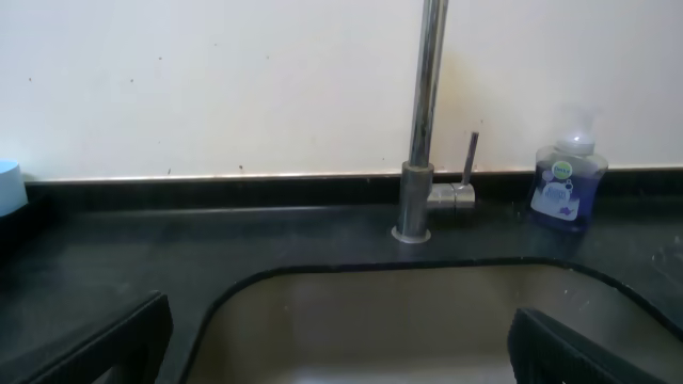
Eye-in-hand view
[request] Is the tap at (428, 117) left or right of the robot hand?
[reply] right
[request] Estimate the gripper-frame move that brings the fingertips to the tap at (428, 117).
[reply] right 9.2 cm; down 3.2 cm; forward 31.5 cm
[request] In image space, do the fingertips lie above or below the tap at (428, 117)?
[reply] below
